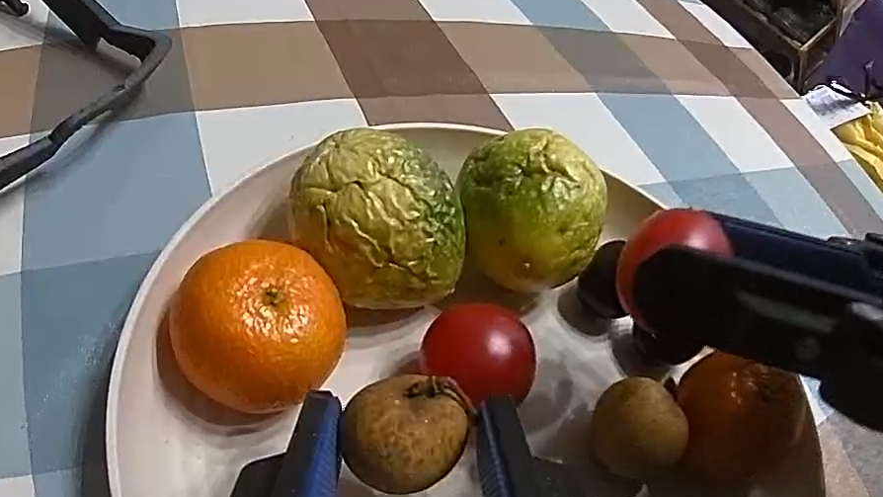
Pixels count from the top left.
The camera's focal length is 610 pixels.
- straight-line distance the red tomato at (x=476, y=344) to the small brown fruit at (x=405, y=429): 3.9 centimeters
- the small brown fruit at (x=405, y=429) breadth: 2.4 centimeters
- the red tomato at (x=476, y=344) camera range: 14.3 centimeters
